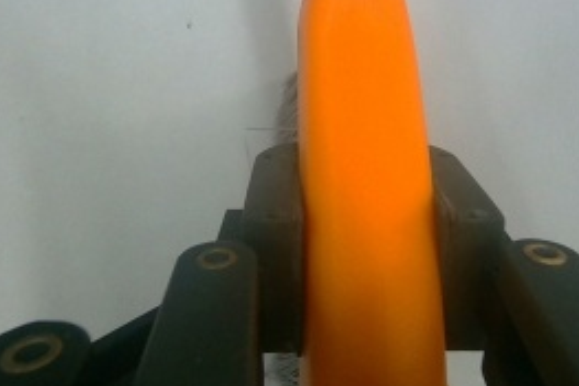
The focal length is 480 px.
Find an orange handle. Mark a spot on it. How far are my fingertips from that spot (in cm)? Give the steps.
Where the fingertips would meet: pixel (354, 217), depth ≈ 11.2 cm
Orange handle: pixel (373, 371), depth ≈ 7.1 cm
Forward = object depth - fingertip depth = 7.1 - 11.2 = -4.1 cm
Right of the fingertips ≈ 0.0 cm
Down from the fingertips ≈ 2.1 cm
Straight-line distance = sqrt(forward^2 + right^2 + down^2) = sqrt((-4.1)^2 + 0.0^2 + 2.1^2) = 4.6 cm
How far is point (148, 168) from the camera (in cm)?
15.1
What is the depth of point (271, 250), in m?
0.08
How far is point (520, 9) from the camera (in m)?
0.17
